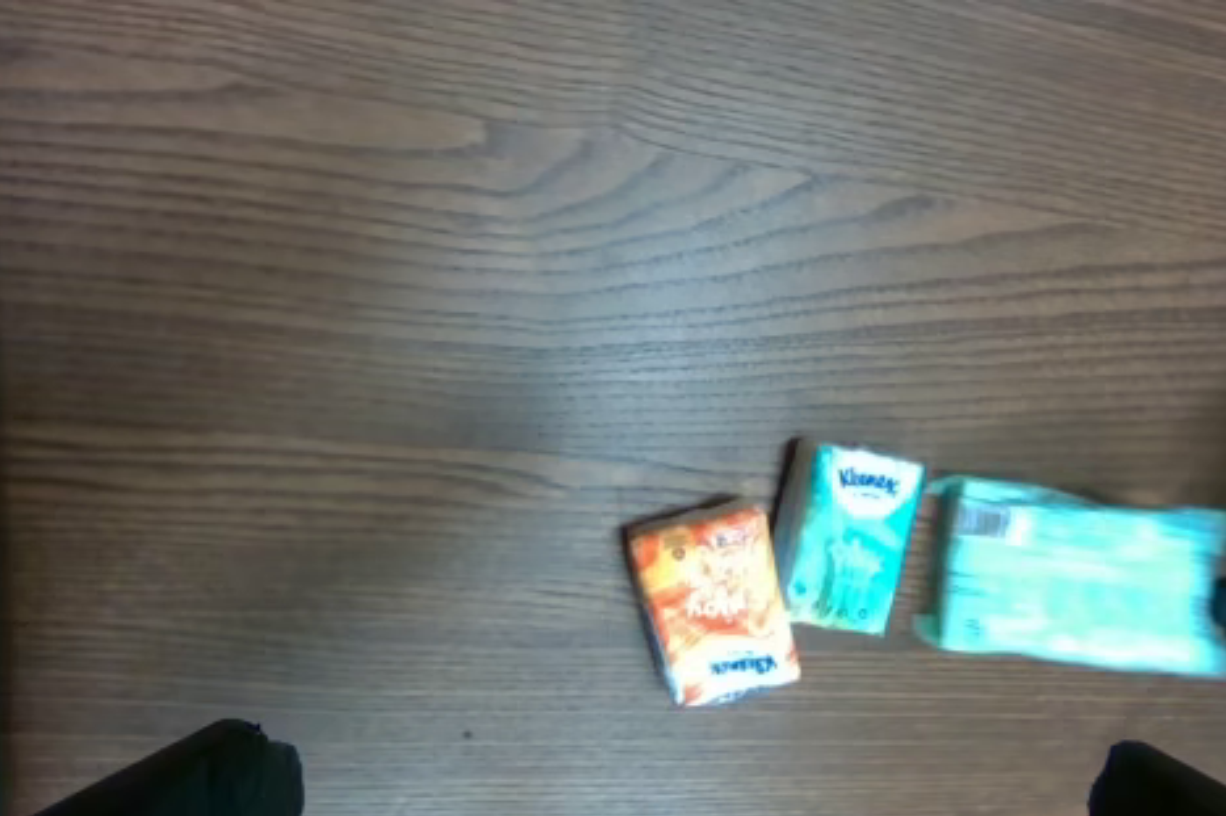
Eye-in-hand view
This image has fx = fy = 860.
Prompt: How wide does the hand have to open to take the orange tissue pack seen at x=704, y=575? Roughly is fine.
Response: 5cm

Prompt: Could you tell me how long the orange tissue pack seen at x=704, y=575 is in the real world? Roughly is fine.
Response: 8cm

